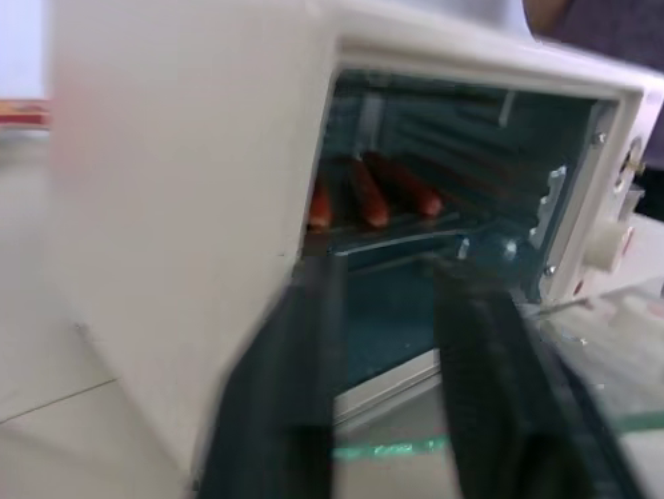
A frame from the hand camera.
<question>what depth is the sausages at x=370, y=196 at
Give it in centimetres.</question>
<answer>About 34.6 centimetres.</answer>
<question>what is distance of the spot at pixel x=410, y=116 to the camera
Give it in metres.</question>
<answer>0.448 metres or so.</answer>
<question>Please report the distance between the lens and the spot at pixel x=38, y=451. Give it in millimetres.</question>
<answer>Estimated at 238 millimetres.</answer>
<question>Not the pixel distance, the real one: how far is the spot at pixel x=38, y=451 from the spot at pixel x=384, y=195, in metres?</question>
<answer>About 0.252 metres, straight-line.</answer>
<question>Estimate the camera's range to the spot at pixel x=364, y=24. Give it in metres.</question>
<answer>The camera is 0.138 metres from the spot at pixel x=364, y=24.</answer>
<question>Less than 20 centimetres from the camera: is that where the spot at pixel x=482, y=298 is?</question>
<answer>Yep.</answer>
